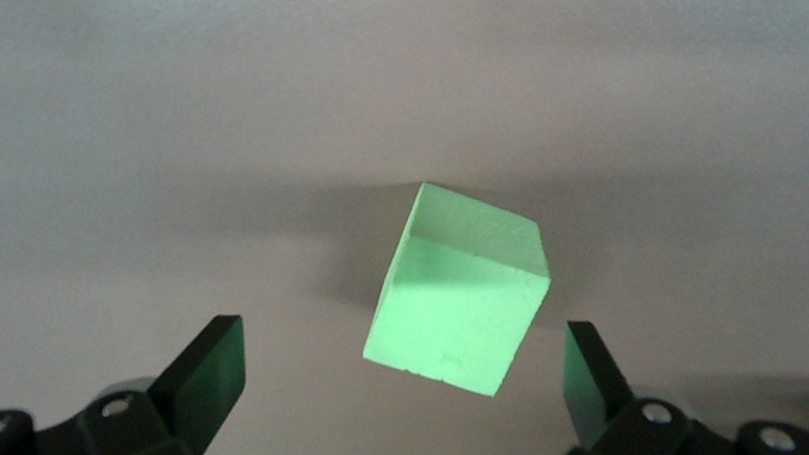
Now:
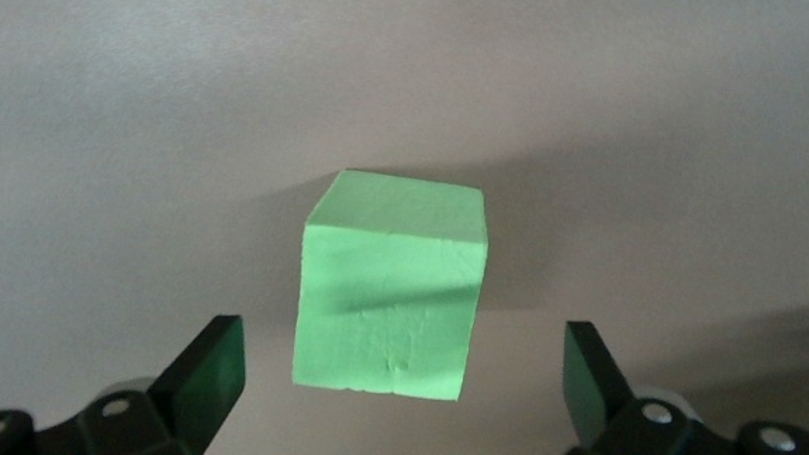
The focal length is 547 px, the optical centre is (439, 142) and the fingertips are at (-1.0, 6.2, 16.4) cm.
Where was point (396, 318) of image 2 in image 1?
[462, 322]
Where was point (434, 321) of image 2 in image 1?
[492, 331]
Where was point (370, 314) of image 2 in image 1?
[442, 315]
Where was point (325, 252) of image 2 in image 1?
[417, 260]
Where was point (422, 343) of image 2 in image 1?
[478, 345]
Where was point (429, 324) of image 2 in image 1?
[488, 332]
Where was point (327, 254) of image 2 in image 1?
[418, 261]
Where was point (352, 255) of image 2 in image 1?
[439, 266]
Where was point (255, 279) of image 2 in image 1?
[337, 262]
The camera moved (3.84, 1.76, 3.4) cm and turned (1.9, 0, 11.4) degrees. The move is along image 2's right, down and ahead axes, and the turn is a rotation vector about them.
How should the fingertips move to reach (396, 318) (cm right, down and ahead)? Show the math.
In image 1: (462, 322)
Lens distortion: small
With the camera's turn undone = (462, 322) rotated by (-1.9, 0, -11.4) degrees = (500, 334)
Parallax in x = 500 - 396 = 104 px
Pixels from centre = 500 - 439 = 61 px
Depth = (focal length * move right - pixels from centre * move ahead) / parallax = (547 * 3.84 - 61 * 3.4) / 104 = (2100.48 - 207.4) / 104 = 1893.08 / 104 = 18.2 cm
Right of the camera = (x - centre x) * depth / focal length = (396 - 439) * 18.2 / 547 = -1.4 cm
Down from the camera = (y - centre y) * depth / focal length = (318 - 142) * 18.2 / 547 = 5.9 cm
Offset = (right, down, depth) - fingertips = (-1.4, 5.9, 18.2) - (-1.0, 6.2, 16.4) = (-0.4, -0.3, 1.8) cm
If I closed now, would that point be between the fingertips? no
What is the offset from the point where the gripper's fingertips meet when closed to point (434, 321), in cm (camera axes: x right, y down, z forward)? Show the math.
In image 1: (492, 331)
Lens distortion: small
With the camera's turn undone = (492, 331) rotated by (-1.9, 0, -11.4) degrees = (531, 337)
Parallax in x = 531 - 434 = 97 px
Pixels from centre = 531 - 439 = 92 px
Depth = (focal length * move right - pixels from centre * move ahead) / parallax = (547 * 3.84 - 92 * 3.4) / 97 = (2100.48 - 312.8) / 97 = 1787.68 / 97 = 18.4 cm
Right of the camera = (x - centre x) * depth / focal length = (434 - 439) * 18.4 / 547 = -0.2 cm
Down from the camera = (y - centre y) * depth / focal length = (321 - 142) * 18.4 / 547 = 6.0 cm
Offset = (right, down, depth) - fingertips = (-0.2, 6.0, 18.4) - (-1.0, 6.2, 16.4) = (0.8, -0.2, 2.0) cm
If I closed now, would that point be between the fingertips? no
